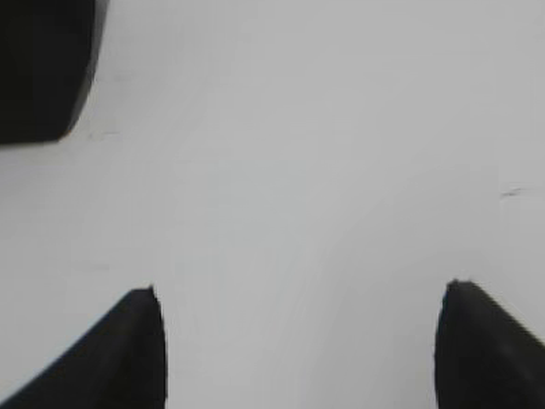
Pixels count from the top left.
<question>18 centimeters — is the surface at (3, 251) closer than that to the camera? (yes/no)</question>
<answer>No</answer>
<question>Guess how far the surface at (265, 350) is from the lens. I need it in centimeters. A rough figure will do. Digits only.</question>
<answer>34</answer>
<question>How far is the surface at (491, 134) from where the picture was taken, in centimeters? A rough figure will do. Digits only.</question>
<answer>40</answer>
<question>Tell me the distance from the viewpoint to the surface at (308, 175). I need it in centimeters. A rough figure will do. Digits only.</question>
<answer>40</answer>
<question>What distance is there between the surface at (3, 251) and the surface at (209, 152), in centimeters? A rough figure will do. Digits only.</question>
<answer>13</answer>
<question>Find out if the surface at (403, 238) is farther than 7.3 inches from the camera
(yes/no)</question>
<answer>Yes</answer>
